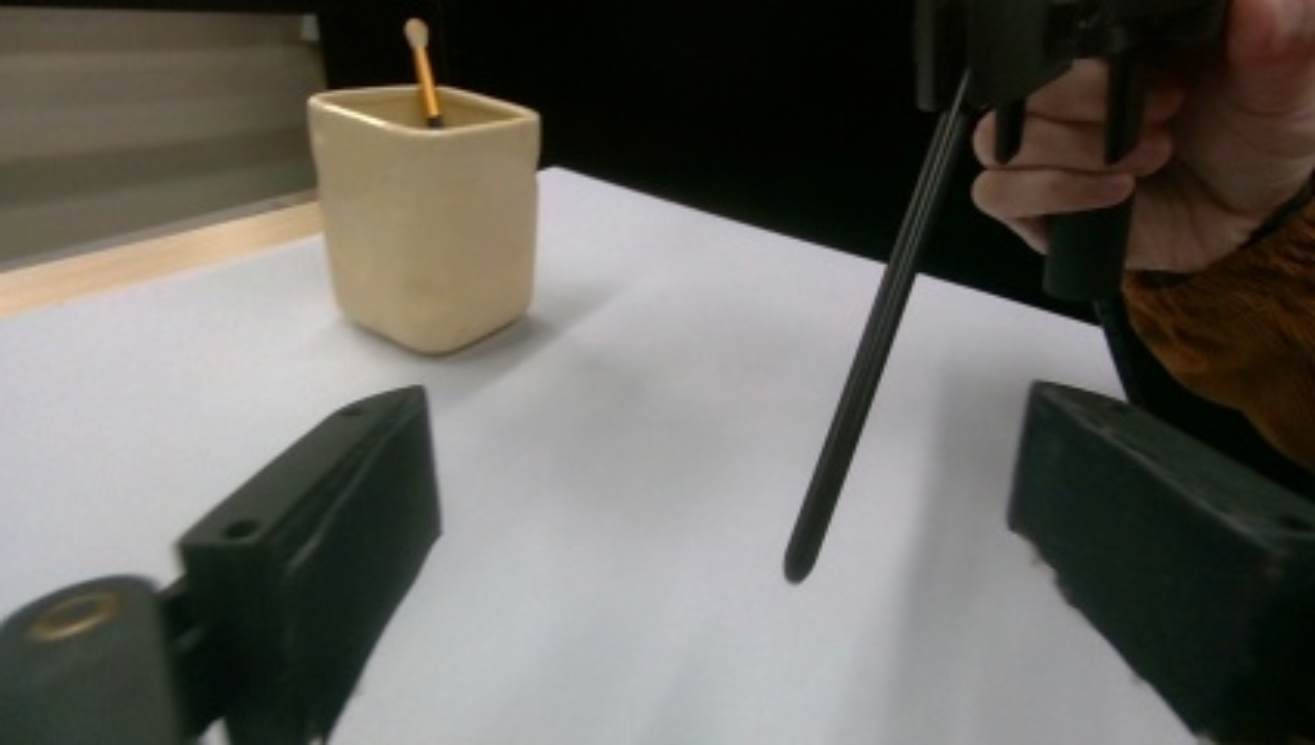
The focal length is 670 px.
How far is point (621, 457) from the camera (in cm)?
28.5
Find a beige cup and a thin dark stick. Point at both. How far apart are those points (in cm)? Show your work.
Beige cup: at (426, 190), depth ≈ 28.1 cm
Thin dark stick: at (947, 138), depth ≈ 13.4 cm
Gap in the image plane ≈ 15.8 cm
Depth gap = 28.1 − 13.4 = 14.7 cm
Straight-line distance = √(gap in the image plane² + depth gap²) = √(15.8² + 14.7²) = 21.6 cm
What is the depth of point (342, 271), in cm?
32.0
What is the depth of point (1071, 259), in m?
0.226
